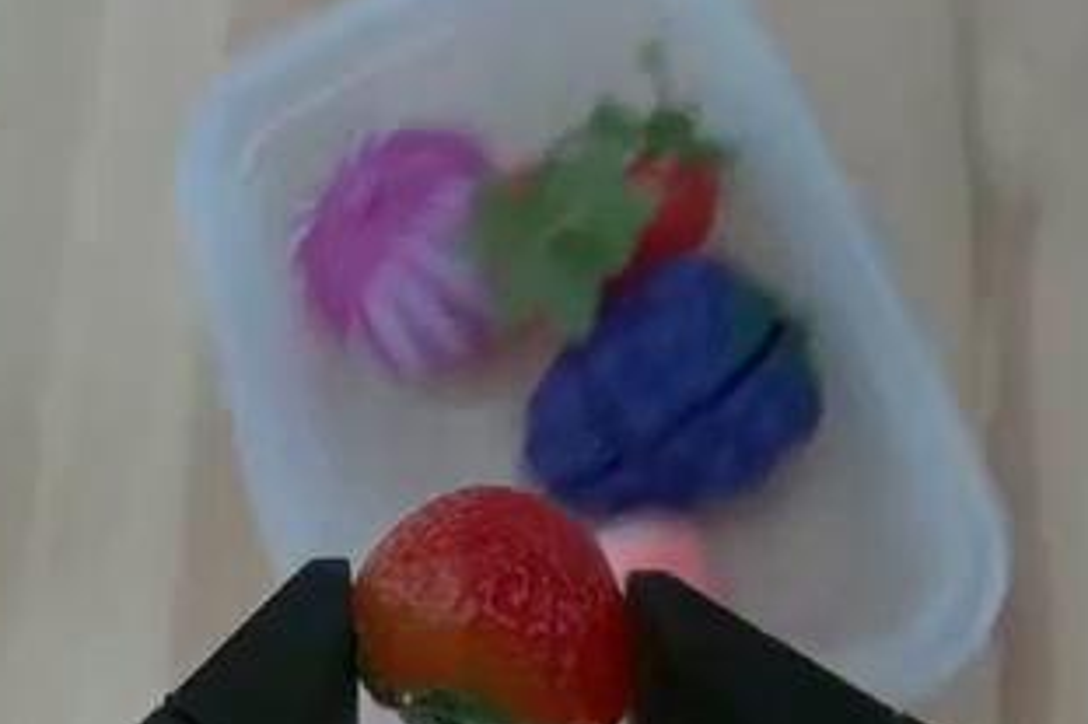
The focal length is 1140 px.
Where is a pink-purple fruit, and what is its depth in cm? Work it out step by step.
Location: (397, 250)
Edges: (390, 365), (395, 130)
Size in the image = sqrt((395 - 390)^2 + (365 - 130)^2) = 235 px
True size ≈ 5.1 cm
Distance from the camera = focal length * true size / size in the image = 1140 * 5.1 / 235 = 24.7 cm
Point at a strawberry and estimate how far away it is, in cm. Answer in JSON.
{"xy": [627, 194], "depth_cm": 21.5}
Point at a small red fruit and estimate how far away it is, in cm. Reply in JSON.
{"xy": [491, 610], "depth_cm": 9.6}
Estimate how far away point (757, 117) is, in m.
0.209
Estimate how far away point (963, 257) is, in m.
0.241
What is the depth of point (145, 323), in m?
0.309
